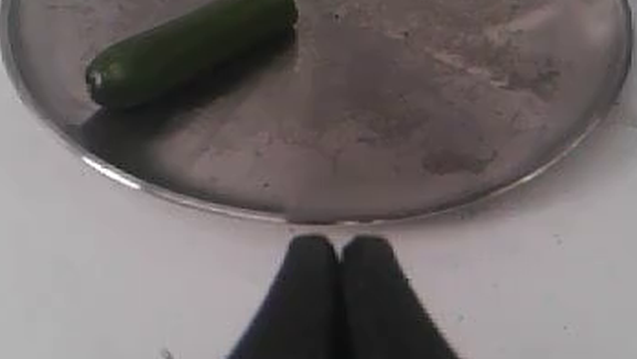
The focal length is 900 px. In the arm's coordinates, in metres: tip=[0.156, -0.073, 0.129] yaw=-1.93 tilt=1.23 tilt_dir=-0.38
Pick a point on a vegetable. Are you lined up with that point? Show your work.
Vegetable: at (194, 37)
Spot straight below the gripper: below the image
Gap right in the image: about -0.046 m
Gap up in the image: about 0.197 m
Image right, in the arm's axes = (cos(yaw), sin(yaw)) = (cos(-1.93), sin(-1.93)) = (-0.352, -0.936)
Image up, in the arm's axes = (-sin(yaw), cos(yaw)) = (0.936, -0.352)
Move = gap right * image right + gap up * image up = -0.046 * (-0.352, -0.936) + 0.197 * (0.936, -0.352) = (0.201, -0.026) m
New position = tip + move = (0.156, -0.073) + (0.201, -0.026) = (0.357, -0.099) m
Length of the move = sqrt(0.201^2 + (-0.026)^2) = 0.203 m
Lined up (within 0.02 m)? 0.203 >= 0.02, so no
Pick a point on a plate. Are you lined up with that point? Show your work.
Plate: at (476, 30)
Spot straight below the gripper: below the image
Gap right in the image: about 0.069 m
Gap up in the image: about 0.231 m
Image right, in the arm's axes = (cos(yaw), sin(yaw)) = (cos(-1.93), sin(-1.93)) = (-0.352, -0.936)
Image up, in the arm's axes = (-sin(yaw), cos(yaw)) = (0.936, -0.352)
Move = gap right * image right + gap up * image up = 0.069 * (-0.352, -0.936) + 0.231 * (0.936, -0.352) = (0.192, -0.146) m
New position = tip + move = (0.156, -0.073) + (0.192, -0.146) = (0.348, -0.219) m
Length of the move = sqrt(0.192^2 + (-0.146)^2) = 0.241 m
Lined up (within 0.02 m)? 0.241 >= 0.02, so no
